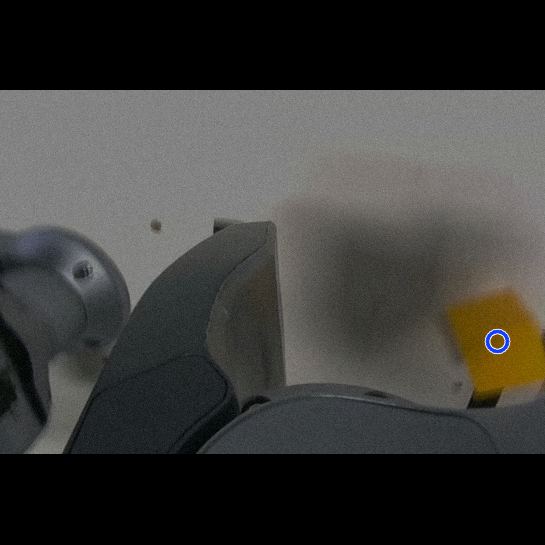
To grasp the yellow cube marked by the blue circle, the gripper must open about 1.7 inches.
